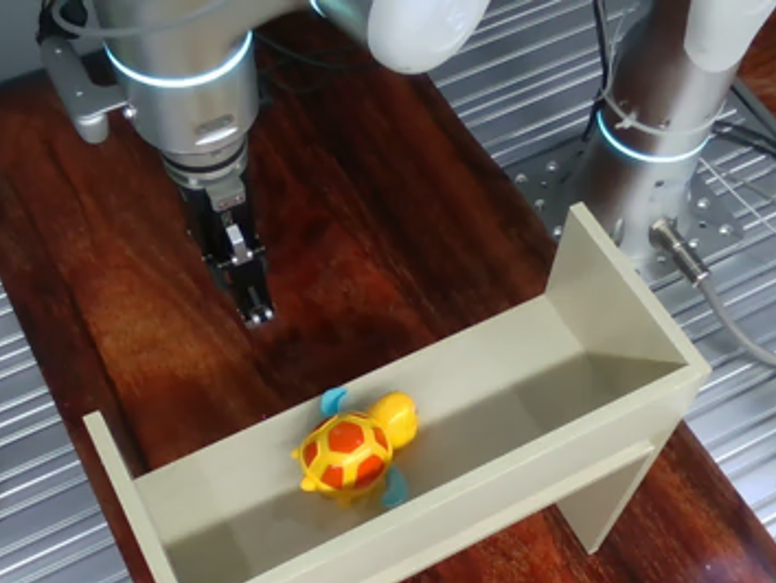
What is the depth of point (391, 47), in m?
0.63
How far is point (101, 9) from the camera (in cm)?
64.1
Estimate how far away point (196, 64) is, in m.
0.67
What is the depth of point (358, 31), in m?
0.64
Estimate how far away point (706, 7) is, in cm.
88.1
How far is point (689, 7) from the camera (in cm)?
89.3
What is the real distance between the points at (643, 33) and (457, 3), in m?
0.41
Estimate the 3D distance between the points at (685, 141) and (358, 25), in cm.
53.2
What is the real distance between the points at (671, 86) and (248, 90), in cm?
46.3
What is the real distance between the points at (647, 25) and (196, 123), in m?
0.48
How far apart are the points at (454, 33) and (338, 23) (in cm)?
7.5
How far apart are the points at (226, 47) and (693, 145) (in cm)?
58.4
